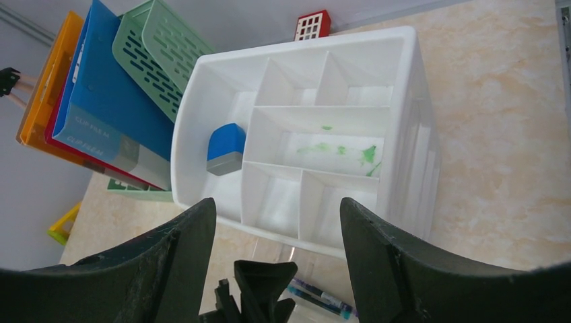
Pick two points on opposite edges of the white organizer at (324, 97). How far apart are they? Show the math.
Physical size ≈ 18.2 cm
Opposite edges: (287, 43), (317, 252)
Size in pixels = √((317 - 287)² + (252 - 43)²) = 211 px
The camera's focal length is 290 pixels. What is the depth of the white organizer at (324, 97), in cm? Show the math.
Distance from the camera = focal length · physical size / size in pixels = 290 · 18.2 / 211 = 25.0 cm
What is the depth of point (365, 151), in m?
0.256
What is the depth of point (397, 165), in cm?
19.3
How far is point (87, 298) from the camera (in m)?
0.050
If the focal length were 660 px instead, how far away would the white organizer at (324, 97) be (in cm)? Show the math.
Distance from the camera = focal length · physical size / size in pixels = 660 · 18.2 / 211 = 56.9 cm
